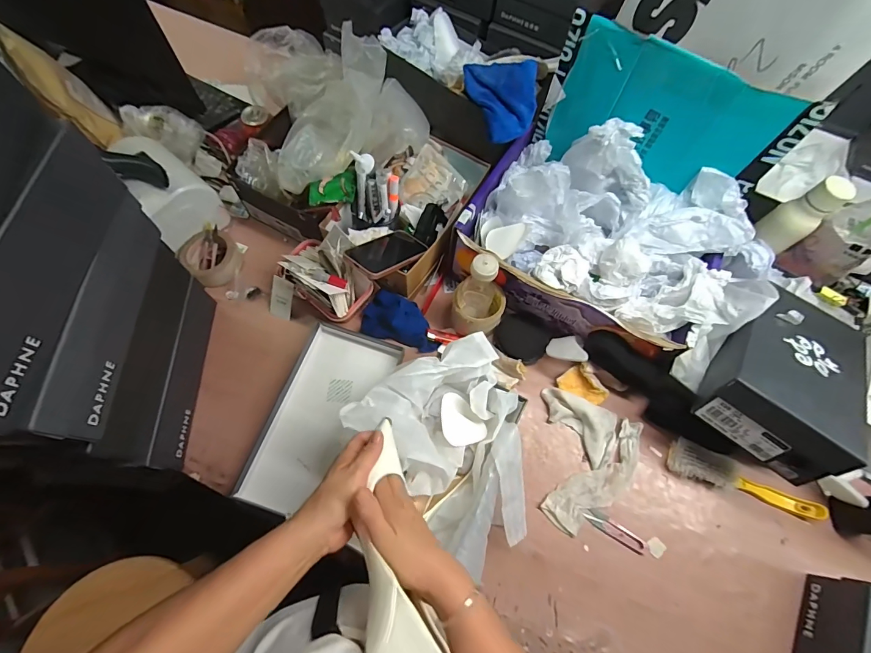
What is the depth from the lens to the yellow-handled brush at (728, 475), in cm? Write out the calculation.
Edges: (668, 451), (827, 519)
True size across the line of sight ≈ 27.3 cm
Size in the image = sqrt((827 - 668)^2 + (519 - 451)^2) = 173 px
Focal length ≈ 390 px
Depth = focal length * true size / size in the image = 390 * 27.3 / 173 = 61.5 cm
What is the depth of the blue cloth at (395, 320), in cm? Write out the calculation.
Edges: (362, 318), (440, 343)
True size across the line of sight ≈ 14.8 cm
Size in the image = sqrt((440 - 362)^2 + (343 - 318)^2) = 82 px
Depth = focal length * true size / size in the image = 390 * 14.8 / 82 = 70.4 cm
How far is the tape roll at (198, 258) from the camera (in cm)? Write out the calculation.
Edges: (192, 236), (233, 280)
True size across the line of sight ≈ 11.6 cm
Size in the image = sqrt((233 - 192)^2 + (280 - 236)^2) = 60 px
Depth = focal length * true size / size in the image = 390 * 11.6 / 60 = 75.4 cm
